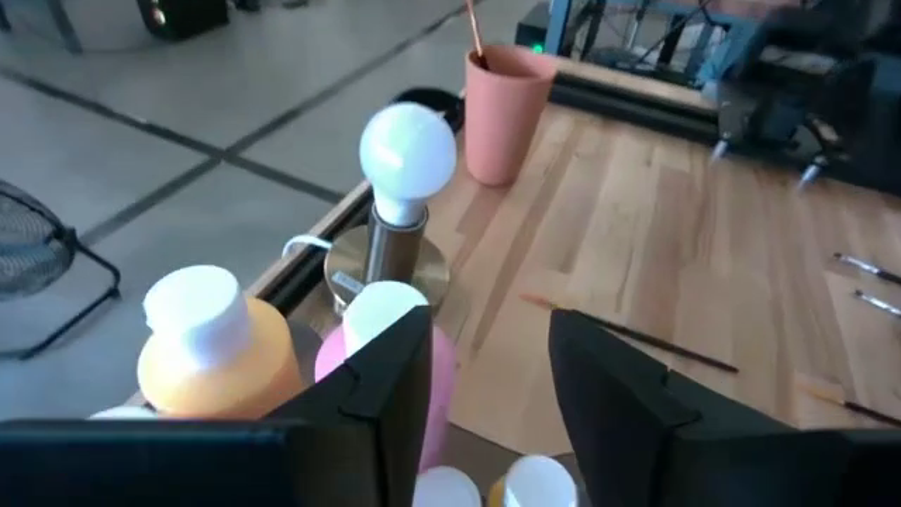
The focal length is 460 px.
> To shrink the gap between the white cap @ 194,303 and the pink bottle @ 386,300, which way in the picture should the white cap @ 194,303 be slid, right or left?
Right
> If the image were mirrored left to right before planning, on which side, left or right, would the yellow bottle @ 217,361 appear?
Right
> From the camera's view, would pushing the white cap @ 194,303 on its left side make it slide toward the pink bottle @ 386,300?
Yes
